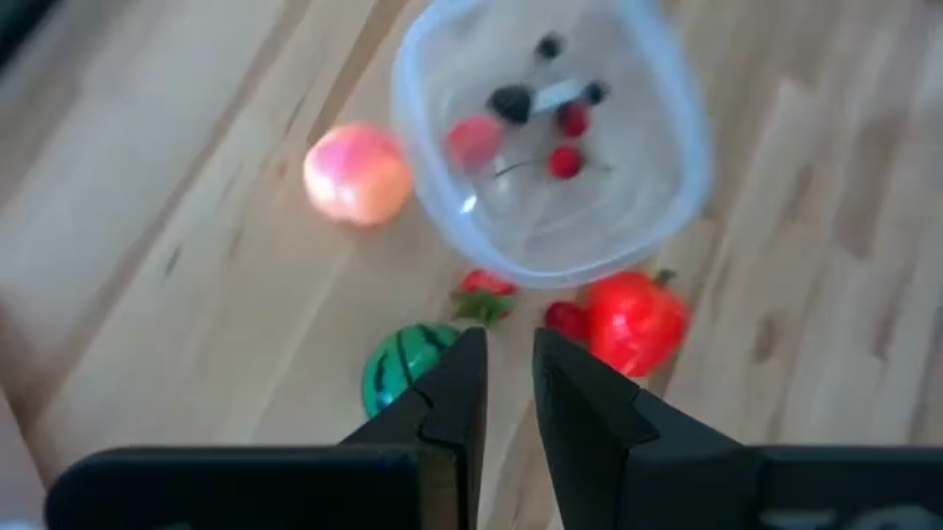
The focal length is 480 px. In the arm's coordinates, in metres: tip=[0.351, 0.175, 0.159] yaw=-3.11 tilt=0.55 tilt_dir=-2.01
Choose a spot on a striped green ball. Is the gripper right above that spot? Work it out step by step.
Striped green ball: pixel (401, 367)
Spot straight below the gripper: (428, 343)
Gap right in the image ≈ -0.013 m
Gap up in the image ≈ -0.010 m
Image right, in the arm's axes = (cos(yaw), sin(yaw)) = (cos(-3.11), sin(-3.11)) = (-1.000, -0.032)
Image up, in the arm's axes = (-sin(yaw), cos(yaw)) = (0.032, -1.000)
Move = gap right × image right + gap up × image up = -0.013 × (-1.000, -0.032) + (-0.010) × (0.032, -1.000) = (0.013, 0.010) m
Target = tip + move = (0.351, 0.175) + (0.013, 0.010) = (0.364, 0.185) m
Distance to move = √(0.013² + 0.010²) = 0.016 m
Lined up (within 0.02 m)? 0.016 < 0.02, so yes
